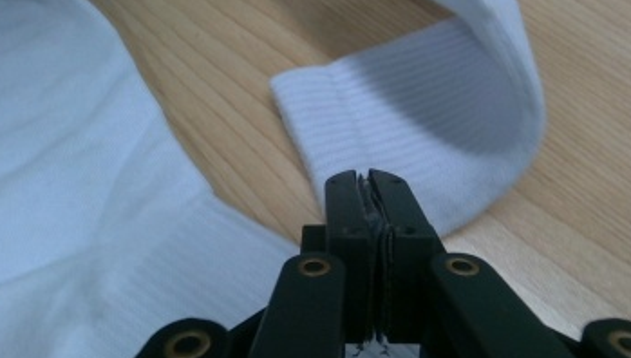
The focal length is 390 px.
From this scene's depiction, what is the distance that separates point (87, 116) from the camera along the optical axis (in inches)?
6.04

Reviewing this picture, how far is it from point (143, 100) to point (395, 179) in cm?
10.7

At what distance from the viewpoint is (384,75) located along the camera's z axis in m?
0.127

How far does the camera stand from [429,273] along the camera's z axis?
0.224 ft

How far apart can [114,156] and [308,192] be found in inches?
2.89

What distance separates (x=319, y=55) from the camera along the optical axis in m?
0.149

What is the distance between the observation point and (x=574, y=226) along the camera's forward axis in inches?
4.26

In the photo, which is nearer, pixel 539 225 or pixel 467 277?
pixel 467 277

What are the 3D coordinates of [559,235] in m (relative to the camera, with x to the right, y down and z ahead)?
(0.069, 0.016, 0.108)

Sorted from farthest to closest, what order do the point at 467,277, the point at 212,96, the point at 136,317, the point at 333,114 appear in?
the point at 212,96
the point at 333,114
the point at 136,317
the point at 467,277

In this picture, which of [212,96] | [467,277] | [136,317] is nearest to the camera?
[467,277]

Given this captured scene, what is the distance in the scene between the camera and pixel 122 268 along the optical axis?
0.108 m

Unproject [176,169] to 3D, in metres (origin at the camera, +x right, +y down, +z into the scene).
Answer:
(-0.048, -0.003, 0.137)

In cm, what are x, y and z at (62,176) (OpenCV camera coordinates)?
(-9.1, -0.1, 14.3)

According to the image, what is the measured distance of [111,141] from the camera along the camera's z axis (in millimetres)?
147

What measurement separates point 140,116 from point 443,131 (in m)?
0.110

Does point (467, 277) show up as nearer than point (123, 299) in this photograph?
Yes

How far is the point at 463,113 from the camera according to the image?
11.1 cm

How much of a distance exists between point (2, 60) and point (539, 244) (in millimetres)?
219

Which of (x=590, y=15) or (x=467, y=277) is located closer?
(x=467, y=277)

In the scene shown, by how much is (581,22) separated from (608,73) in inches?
0.89

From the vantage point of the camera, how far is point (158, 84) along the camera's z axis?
0.157m

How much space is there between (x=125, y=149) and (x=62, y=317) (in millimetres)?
63
